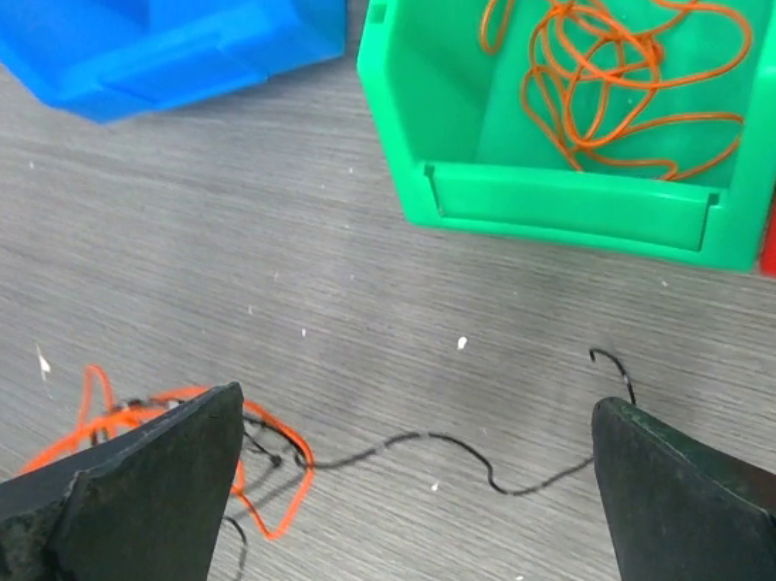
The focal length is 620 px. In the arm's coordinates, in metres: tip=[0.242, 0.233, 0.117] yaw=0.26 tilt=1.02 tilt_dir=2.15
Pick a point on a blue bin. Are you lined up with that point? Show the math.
Blue bin: pixel (115, 55)
Where the gripper would land if lowered straight down: (538, 396)
Offset right in the image ≈ -0.172 m
Offset up in the image ≈ 0.149 m
Image right, in the arm's axes = (cos(yaw), sin(yaw)) = (cos(0.26), sin(0.26)) = (0.966, 0.257)
Image up, in the arm's axes = (-sin(yaw), cos(yaw)) = (-0.257, 0.966)
Move = offset right · image right + offset up · image up = -0.172 · (0.966, 0.257) + 0.149 · (-0.257, 0.966) = (-0.204, 0.100) m
Goal = tip + move = (0.242, 0.233) + (-0.204, 0.100) = (0.038, 0.333) m
Distance to move = √((-0.204)² + 0.100²) = 0.227 m
Lined up (within 0.02 m)? 0.227 ≥ 0.02, so no
